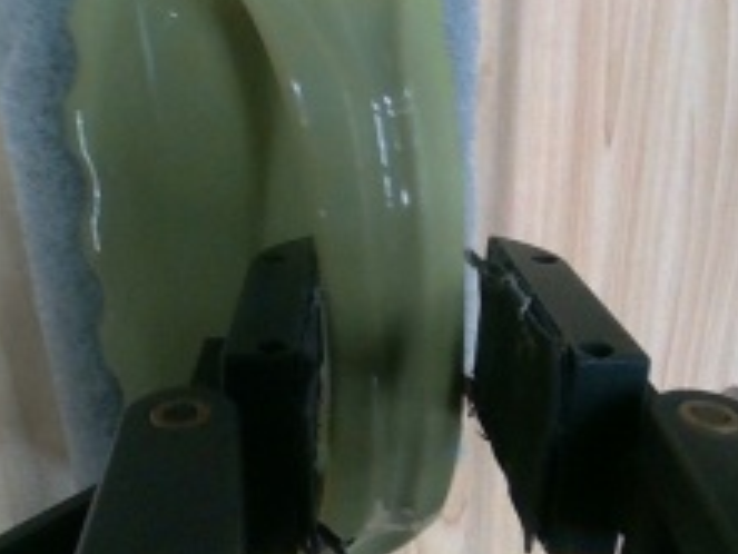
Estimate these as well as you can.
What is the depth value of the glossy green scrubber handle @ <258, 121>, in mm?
around 101 mm
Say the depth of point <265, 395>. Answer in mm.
around 74 mm
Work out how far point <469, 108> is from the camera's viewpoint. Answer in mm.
around 194 mm
